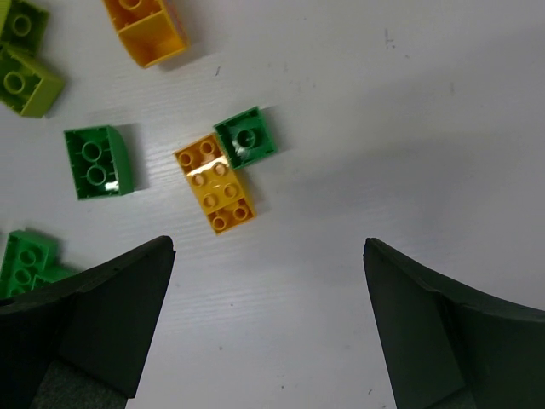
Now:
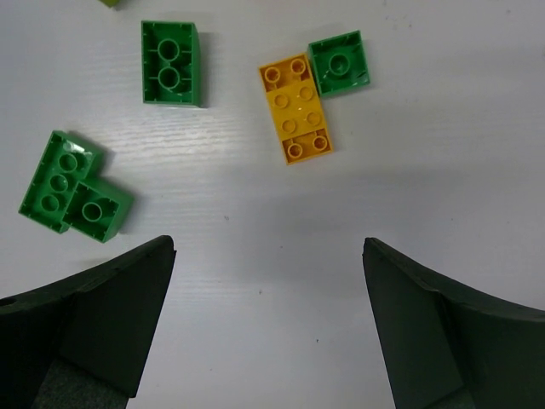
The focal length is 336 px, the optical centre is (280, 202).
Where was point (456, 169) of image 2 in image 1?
[384, 213]
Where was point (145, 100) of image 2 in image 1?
[79, 198]
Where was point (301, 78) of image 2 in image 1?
[214, 157]
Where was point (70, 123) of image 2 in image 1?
[24, 221]
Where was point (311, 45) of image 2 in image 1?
[215, 127]
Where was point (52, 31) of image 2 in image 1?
out of view
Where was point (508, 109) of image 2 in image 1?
[425, 148]
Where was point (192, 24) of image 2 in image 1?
[108, 126]
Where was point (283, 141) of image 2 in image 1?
[208, 215]
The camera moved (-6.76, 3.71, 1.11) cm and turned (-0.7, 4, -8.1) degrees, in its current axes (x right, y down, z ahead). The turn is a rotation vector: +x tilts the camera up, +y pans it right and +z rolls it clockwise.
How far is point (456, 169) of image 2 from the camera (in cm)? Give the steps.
Match in image 1: (384, 213)
Lens distortion: small
Corrected for the turn = (384, 213) rotated by (0.7, -4, 8.1) degrees = (357, 221)
Parallax in x = 357 - 456 = -99 px
Pixels from centre = 357 - 280 = 77 px
Depth = (focal length * move right - pixels from centre * move ahead) / parallax = (336 * (-6.76) - 77 * 1.11) / (-99) = (-2271.36 - 85.47) / (-99) = -2356.83 / (-99) = 23.8 cm
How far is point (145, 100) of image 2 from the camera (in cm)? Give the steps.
Match in image 1: (79, 198)
Lens distortion: small
Corrected for the turn = (79, 198) rotated by (0.7, -4, 8.1) degrees = (49, 162)
Parallax in x = 49 - 145 = -96 px
Pixels from centre = 49 - 280 = -231 px
Depth = (focal length * move right - pixels from centre * move ahead) / parallax = (336 * (-6.76) - (-231) * 1.11) / (-96) = (-2271.36 - (-256.41)) / (-96) = -2014.95 / (-96) = 21.0 cm
